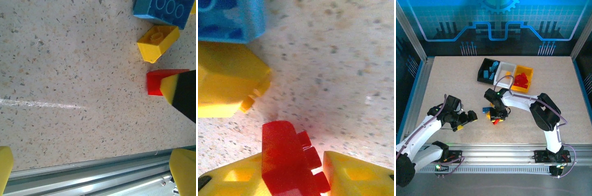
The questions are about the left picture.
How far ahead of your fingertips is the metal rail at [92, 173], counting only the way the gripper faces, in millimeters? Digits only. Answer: 103
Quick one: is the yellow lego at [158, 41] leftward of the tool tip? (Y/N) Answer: N.
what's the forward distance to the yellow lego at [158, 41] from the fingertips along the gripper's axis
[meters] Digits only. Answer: 0.113
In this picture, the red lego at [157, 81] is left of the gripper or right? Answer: right
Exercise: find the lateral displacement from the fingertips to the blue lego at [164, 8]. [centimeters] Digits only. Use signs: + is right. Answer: 7.3
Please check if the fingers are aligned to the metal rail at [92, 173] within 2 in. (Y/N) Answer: N.
